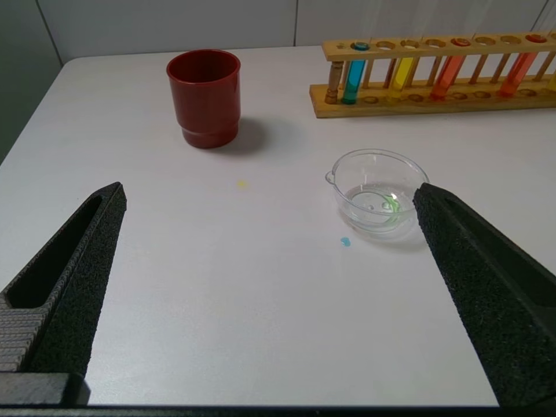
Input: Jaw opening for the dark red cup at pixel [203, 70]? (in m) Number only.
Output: 0.074
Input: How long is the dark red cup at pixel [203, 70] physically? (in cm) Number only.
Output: 11.4
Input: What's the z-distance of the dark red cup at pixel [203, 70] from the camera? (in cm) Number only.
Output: 45.1
